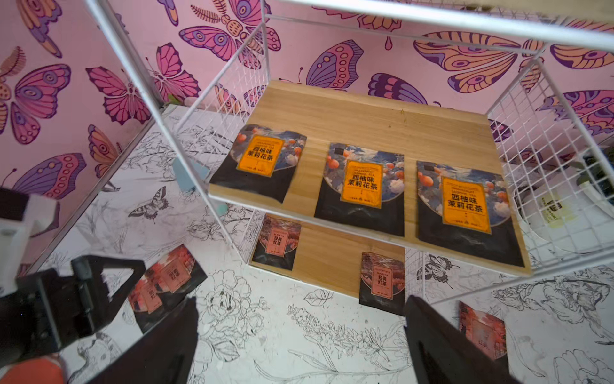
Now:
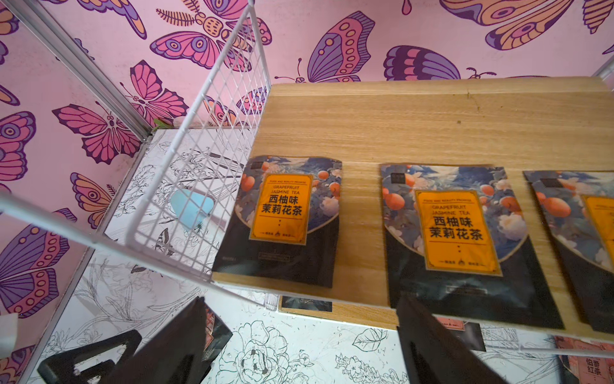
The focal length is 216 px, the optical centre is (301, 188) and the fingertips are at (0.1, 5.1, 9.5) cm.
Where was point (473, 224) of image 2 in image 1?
[374, 181]
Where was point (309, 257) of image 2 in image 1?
[271, 184]
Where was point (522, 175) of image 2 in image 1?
[416, 162]
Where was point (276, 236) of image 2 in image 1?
[253, 169]
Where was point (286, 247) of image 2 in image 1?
[258, 176]
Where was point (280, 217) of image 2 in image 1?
[258, 159]
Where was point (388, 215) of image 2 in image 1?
[327, 170]
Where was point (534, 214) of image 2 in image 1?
[414, 183]
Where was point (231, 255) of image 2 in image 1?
[223, 176]
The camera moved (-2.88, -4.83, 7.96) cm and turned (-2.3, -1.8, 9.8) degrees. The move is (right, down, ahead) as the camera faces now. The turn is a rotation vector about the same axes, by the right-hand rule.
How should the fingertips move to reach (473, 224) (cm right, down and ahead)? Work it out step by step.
In image 1: (374, 181)
Lens distortion: small
With the camera's turn undone = (374, 181) rotated by (2.3, 1.8, -9.8) degrees = (379, 159)
Disparity in x = 379 - 473 = -94 px
Pixels from centre = 379 - 301 = 78 px
Depth = (focal length × move right - pixels from centre × move ahead) / disparity = (216 × (-2.88) - 78 × 7.96) / (-94) = (-622.08 - 620.88) / (-94) = -1242.96 / (-94) = 13.2 cm
Right of the camera = (x - centre x) × depth / focal length = (473 - 301) × 13.2 / 216 = 10.5 cm
Down from the camera = (y - centre y) × depth / focal length = (224 - 188) × 13.2 / 216 = 2.2 cm
Offset = (right, down, depth) - fingertips = (10.5, 2.2, 13.2) - (0.1, 5.1, 9.5) = (10.4, -2.9, 3.7) cm
If I closed now, would that point be between the fingertips? no
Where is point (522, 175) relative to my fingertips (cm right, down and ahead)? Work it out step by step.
In image 1: (416, 162)
Lens distortion: small
With the camera's turn undone = (416, 162) rotated by (2.3, 1.8, -9.8) degrees = (419, 132)
Disparity in x = 419 - 522 = -103 px
Pixels from centre = 419 - 301 = 118 px
Depth = (focal length × move right - pixels from centre × move ahead) / disparity = (216 × (-2.88) - 118 × 7.96) / (-103) = (-622.08 - 939.28) / (-103) = -1561.36 / (-103) = 15.2 cm
Right of the camera = (x - centre x) × depth / focal length = (522 - 301) × 15.2 / 216 = 15.6 cm
Down from the camera = (y - centre y) × depth / focal length = (175 - 188) × 15.2 / 216 = -0.9 cm
Offset = (right, down, depth) - fingertips = (15.6, -0.9, 15.2) - (0.1, 5.1, 9.5) = (15.5, -6.0, 5.7) cm
If I closed now, would that point be between the fingertips? no
